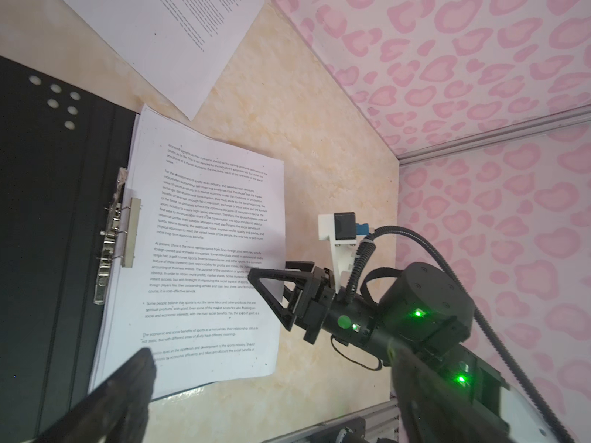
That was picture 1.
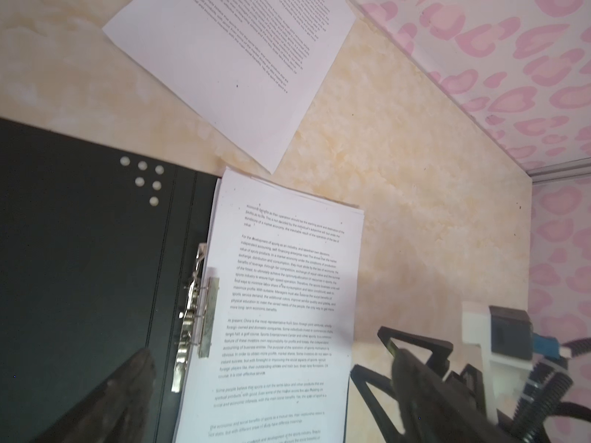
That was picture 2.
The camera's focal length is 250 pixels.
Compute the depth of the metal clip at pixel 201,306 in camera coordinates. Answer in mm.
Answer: Estimated at 231 millimetres.
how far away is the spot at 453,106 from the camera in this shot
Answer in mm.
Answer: It's about 544 millimetres away.
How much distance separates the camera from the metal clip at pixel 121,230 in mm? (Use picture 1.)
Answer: 242 millimetres from the camera.
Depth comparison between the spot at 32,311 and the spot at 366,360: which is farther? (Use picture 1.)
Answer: That would be the spot at 366,360.
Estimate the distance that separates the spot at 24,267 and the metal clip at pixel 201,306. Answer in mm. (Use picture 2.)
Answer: It's about 140 millimetres.
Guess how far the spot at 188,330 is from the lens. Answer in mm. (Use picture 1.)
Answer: That's 301 millimetres.
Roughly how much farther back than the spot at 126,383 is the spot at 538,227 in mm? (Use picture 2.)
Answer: It's 658 millimetres deeper.
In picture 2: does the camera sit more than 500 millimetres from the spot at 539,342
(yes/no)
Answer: No.
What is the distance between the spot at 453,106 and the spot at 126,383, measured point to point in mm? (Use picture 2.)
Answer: They're about 658 millimetres apart.
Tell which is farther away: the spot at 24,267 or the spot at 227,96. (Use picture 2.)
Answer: Looks like the spot at 227,96.
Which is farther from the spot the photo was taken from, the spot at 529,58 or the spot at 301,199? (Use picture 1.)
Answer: The more distant is the spot at 529,58.
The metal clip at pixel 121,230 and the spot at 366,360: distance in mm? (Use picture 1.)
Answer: That's roughly 615 millimetres.
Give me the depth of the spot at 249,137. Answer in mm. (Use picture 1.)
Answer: Depth: 403 millimetres.
